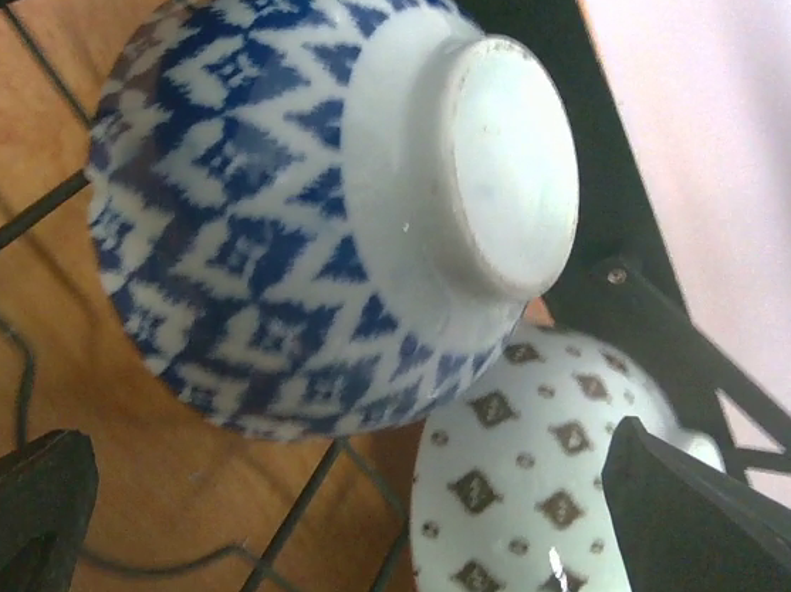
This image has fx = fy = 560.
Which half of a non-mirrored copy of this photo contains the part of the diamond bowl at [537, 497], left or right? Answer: Right.
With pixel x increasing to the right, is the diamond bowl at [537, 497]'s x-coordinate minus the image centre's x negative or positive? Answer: Positive.
